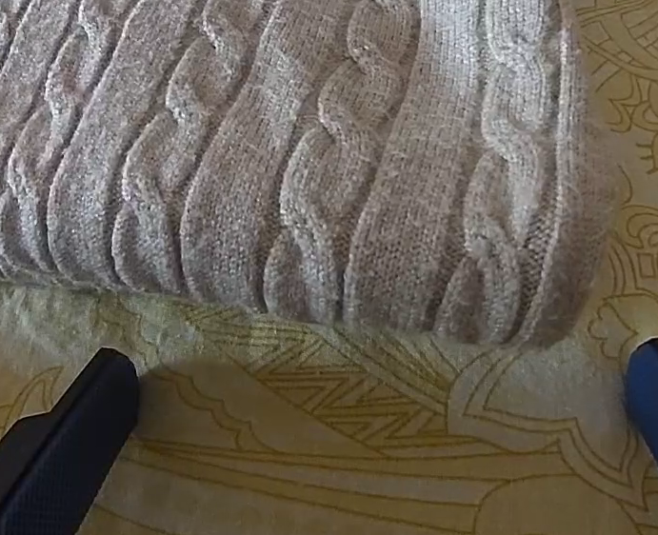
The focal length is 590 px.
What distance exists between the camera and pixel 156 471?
0.351 ft

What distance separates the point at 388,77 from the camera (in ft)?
0.313

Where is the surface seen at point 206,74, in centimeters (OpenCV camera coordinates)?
(-2.2, -3.3, 9.6)

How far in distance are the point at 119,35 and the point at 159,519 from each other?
0.302 ft

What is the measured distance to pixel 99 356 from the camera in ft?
0.350

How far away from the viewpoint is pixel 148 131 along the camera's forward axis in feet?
0.298

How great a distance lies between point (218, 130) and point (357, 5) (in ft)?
0.128

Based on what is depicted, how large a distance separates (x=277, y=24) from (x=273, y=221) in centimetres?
4.1

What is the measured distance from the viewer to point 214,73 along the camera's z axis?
0.317ft

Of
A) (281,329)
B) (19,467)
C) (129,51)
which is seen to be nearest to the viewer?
(19,467)

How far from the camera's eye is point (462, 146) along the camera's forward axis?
3.37 inches

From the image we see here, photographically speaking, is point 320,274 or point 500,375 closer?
point 320,274

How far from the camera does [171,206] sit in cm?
8.6

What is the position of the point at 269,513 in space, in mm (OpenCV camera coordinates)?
(-11, 46, 102)

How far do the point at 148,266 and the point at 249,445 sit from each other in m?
0.041

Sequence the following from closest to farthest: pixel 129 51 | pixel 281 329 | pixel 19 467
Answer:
pixel 19 467 < pixel 129 51 < pixel 281 329

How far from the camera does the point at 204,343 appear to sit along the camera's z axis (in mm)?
119

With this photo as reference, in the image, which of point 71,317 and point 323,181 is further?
point 71,317

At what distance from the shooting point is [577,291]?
0.247 feet

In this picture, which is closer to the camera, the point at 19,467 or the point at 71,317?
the point at 19,467

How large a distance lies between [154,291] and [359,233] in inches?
1.46

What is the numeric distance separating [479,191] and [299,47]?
0.042 metres

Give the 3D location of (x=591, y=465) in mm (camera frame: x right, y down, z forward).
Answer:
(48, 39, 99)
